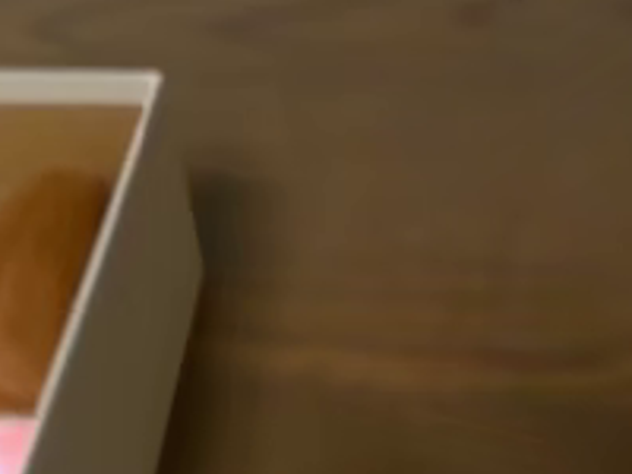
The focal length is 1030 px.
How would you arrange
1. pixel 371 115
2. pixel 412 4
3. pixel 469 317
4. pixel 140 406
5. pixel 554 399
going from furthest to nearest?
pixel 412 4
pixel 371 115
pixel 469 317
pixel 554 399
pixel 140 406

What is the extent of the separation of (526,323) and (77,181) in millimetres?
181

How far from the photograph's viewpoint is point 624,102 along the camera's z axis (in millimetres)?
502

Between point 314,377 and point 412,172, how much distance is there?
0.409ft

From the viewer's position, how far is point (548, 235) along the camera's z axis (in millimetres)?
442

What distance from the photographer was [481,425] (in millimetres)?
376

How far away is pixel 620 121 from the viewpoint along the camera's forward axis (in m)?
0.493

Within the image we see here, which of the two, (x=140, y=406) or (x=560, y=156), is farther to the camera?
(x=560, y=156)

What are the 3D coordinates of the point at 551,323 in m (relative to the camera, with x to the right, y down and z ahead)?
(0.093, 0.034, 0.406)

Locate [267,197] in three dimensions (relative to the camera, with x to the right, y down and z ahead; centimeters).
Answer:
(-2.2, -1.9, 47.3)

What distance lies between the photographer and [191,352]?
41.2cm

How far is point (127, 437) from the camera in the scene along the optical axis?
1.106 feet

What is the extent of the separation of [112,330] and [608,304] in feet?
0.665

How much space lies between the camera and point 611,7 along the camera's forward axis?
0.563 meters

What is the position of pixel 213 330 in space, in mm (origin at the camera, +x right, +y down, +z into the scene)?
(-41, 37, 419)

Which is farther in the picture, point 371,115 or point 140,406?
point 371,115

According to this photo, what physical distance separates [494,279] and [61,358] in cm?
20.6

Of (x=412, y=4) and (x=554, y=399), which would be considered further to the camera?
(x=412, y=4)

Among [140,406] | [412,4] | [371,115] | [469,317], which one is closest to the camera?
[140,406]

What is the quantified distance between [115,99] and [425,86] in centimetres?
20.1

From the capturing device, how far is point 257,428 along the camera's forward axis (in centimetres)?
38.3

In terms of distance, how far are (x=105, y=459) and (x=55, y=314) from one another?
0.157 ft

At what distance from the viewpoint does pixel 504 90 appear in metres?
0.516
